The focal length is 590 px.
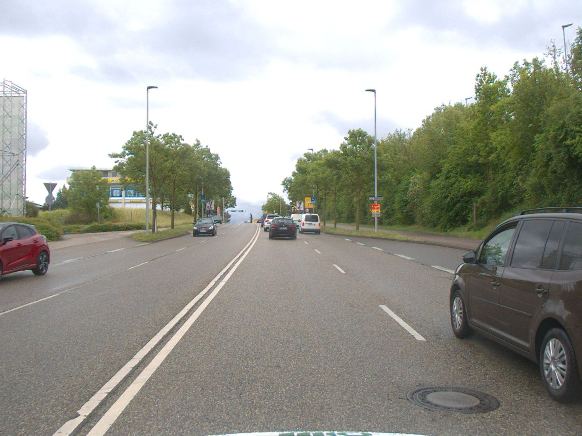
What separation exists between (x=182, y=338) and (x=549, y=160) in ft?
73.4

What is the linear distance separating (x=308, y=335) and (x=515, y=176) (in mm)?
31022

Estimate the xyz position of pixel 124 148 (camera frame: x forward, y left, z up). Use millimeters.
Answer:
(43482, 12295, 4934)

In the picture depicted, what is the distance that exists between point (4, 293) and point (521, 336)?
11.4m

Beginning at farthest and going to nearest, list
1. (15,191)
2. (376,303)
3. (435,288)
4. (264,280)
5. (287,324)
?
1. (15,191)
2. (264,280)
3. (435,288)
4. (376,303)
5. (287,324)

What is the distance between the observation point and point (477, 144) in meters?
38.8

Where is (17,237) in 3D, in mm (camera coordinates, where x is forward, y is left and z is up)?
(15934, 7396, -512)

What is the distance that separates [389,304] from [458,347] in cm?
333

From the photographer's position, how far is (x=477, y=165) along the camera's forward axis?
40418 millimetres

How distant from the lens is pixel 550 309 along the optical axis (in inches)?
204

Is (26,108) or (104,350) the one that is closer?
(104,350)

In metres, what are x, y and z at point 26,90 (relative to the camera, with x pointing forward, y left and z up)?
(40.42, 18.18, 8.37)

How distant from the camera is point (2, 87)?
127 feet

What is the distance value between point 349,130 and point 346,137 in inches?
25.9

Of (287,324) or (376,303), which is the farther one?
(376,303)

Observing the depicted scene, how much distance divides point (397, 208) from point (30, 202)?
111 ft

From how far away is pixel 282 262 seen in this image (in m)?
19.2

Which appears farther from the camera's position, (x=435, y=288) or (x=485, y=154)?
(x=485, y=154)

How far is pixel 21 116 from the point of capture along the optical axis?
4103 cm

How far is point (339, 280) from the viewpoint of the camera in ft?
47.0

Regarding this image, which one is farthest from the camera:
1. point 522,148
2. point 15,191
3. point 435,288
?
point 15,191

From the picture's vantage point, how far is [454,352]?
22.1ft

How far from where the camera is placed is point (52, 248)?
1751cm
